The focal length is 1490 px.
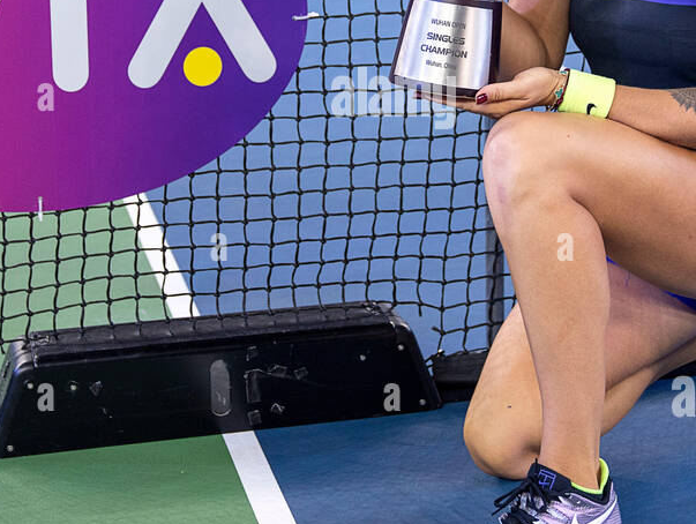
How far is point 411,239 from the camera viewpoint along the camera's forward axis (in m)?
4.52

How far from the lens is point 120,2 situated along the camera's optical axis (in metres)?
3.26

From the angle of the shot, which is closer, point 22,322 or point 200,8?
point 200,8

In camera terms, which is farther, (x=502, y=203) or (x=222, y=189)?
(x=222, y=189)

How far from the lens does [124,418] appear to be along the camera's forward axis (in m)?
3.43

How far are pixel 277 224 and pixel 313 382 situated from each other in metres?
1.19

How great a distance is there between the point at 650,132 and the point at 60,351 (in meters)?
1.40

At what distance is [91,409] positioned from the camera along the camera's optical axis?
11.2 ft

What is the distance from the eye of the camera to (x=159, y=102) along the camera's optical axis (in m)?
3.37

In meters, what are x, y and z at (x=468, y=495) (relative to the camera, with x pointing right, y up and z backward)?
(0.26, -0.50, -3.23)

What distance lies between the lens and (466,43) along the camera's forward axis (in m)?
2.80

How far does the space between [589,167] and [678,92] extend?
26 centimetres

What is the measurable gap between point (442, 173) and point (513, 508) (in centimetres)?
225

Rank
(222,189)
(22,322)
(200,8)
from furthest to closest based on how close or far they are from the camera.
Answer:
(222,189)
(22,322)
(200,8)

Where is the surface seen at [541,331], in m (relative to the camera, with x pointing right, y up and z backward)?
(0.36, -0.13, -2.80)

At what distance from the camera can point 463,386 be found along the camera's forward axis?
3.65m

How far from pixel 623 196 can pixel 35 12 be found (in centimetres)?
135

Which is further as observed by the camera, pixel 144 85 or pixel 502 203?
pixel 144 85

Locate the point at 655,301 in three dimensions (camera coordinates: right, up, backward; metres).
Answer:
(0.66, -0.09, -3.18)

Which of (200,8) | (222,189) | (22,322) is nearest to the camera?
(200,8)

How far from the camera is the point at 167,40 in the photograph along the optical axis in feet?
10.9

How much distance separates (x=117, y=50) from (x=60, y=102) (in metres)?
0.17

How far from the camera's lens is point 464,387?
12.0 feet
